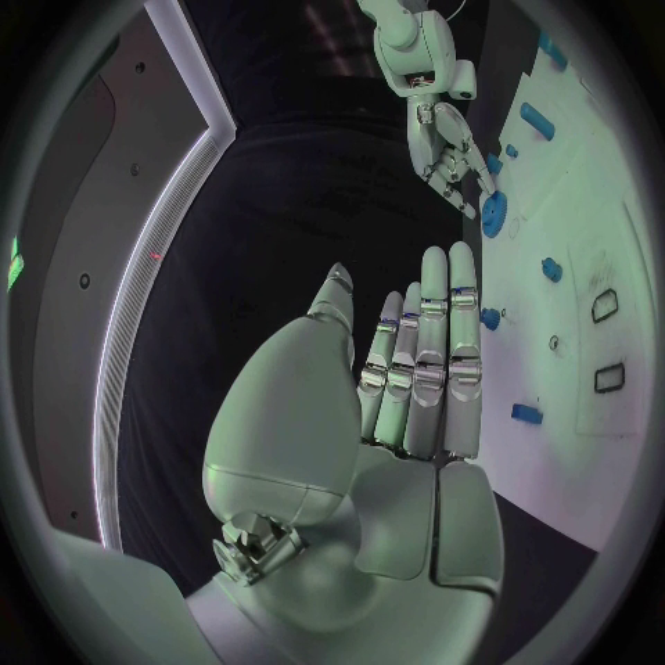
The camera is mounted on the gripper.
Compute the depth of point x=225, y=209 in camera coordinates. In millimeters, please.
Depth: 850 millimeters.

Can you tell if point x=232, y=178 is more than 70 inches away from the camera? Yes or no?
No.

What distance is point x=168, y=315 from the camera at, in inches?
It's roughly 30.2 inches from the lens.

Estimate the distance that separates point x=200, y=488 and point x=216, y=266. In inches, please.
Roughly 30.7 inches in a straight line.

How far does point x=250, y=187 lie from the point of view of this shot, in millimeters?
Around 851 millimeters.

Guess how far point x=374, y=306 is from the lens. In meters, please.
Depth: 0.617 meters.

